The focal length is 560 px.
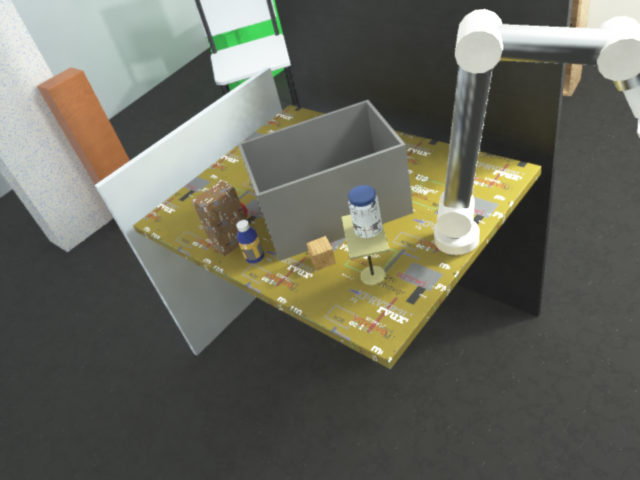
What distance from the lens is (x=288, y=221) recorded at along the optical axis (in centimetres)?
138.6

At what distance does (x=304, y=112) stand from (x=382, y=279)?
898mm

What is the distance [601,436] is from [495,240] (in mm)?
682

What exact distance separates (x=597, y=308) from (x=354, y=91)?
1.165m

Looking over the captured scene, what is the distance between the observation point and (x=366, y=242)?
122.7 cm

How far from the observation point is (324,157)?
5.260ft

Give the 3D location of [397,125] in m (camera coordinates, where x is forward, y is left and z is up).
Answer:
(1.868, -0.260, 0.385)

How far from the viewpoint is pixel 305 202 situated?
53.74 inches

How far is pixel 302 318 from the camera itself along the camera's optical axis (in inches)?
51.78

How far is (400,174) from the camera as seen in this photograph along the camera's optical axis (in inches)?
55.01

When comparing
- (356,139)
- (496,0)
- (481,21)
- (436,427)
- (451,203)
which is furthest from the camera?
(436,427)

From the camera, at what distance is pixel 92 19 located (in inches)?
144.38

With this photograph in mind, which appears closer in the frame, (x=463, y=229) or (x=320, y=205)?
(x=463, y=229)

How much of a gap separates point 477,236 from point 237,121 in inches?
40.19

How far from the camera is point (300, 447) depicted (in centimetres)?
184.0

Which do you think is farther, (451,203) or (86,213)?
(86,213)

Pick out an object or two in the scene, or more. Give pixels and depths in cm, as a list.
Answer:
- box [220, 216]: 144.8 cm
- bottle [249, 242]: 142.1 cm

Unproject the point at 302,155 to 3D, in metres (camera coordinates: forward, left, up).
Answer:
(1.578, 0.050, 0.240)
